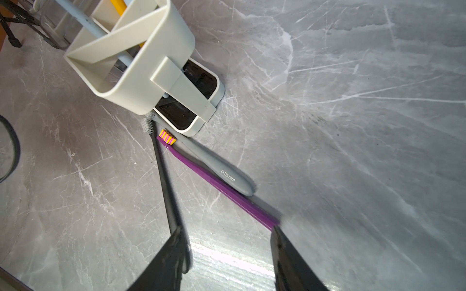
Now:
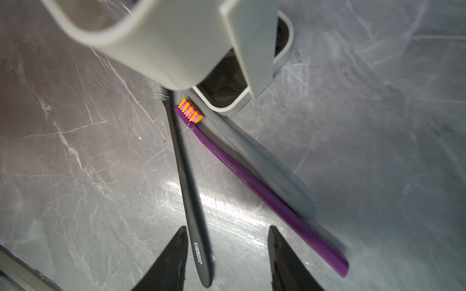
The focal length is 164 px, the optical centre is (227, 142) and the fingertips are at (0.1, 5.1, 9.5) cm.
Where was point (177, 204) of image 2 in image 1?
[161, 207]
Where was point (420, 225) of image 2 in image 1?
[322, 186]
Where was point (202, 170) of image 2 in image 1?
[178, 177]
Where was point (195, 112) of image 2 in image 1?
[170, 137]
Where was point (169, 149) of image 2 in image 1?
[154, 167]
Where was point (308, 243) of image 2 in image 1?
[251, 215]
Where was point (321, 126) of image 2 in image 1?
[249, 132]
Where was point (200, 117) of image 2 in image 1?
[173, 139]
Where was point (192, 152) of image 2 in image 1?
[170, 166]
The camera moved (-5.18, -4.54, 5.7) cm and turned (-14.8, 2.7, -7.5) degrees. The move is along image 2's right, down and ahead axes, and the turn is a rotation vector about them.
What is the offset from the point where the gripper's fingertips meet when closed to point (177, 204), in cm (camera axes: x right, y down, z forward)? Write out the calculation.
Same point in image 1: (161, 207)
Lens distortion: small
Without the rotation = (161, 207) rotated by (14.8, -2.7, 7.5) degrees = (151, 153)
Parallax in y = 153 − 204 = -51 px
Pixels from centre = 153 − 142 = 11 px
Depth = (focal length × move down − pixels from centre × move ahead) ÷ parallax = (164 × (-4.54) − 11 × 5.7) ÷ (-51) = (-744.56 − 62.7) ÷ (-51) = -807.26 ÷ (-51) = 15.8 cm
Right of the camera ≈ -4.8 cm
Down from the camera ≈ 5.6 cm
Offset = (right, down, depth) − fingertips = (-4.8, 5.6, 15.8) − (0.1, 5.1, 9.5) = (-4.9, 0.5, 6.3) cm
Would closing now pinch that exact spot? no
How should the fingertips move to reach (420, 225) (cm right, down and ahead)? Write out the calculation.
Same point in image 1: (322, 186)
Lens distortion: small
Without the rotation = (322, 186) rotated by (14.8, -2.7, 7.5) degrees = (305, 153)
Parallax in x = 305 − 420 = -115 px
Pixels from centre = 305 − 227 = 78 px
Depth = (focal length × move right − pixels from centre × move ahead) ÷ parallax = (164 × (-5.18) − 78 × 5.7) ÷ (-115) = (-849.52 − 444.6) ÷ (-115) = -1294.12 ÷ (-115) = 11.3 cm
Right of the camera ≈ 13.3 cm
Down from the camera ≈ 5.4 cm
Offset = (right, down, depth) − fingertips = (13.3, 5.4, 11.3) − (0.1, 5.1, 9.5) = (13.2, 0.3, 1.8) cm
Would closing now pinch that exact spot? no
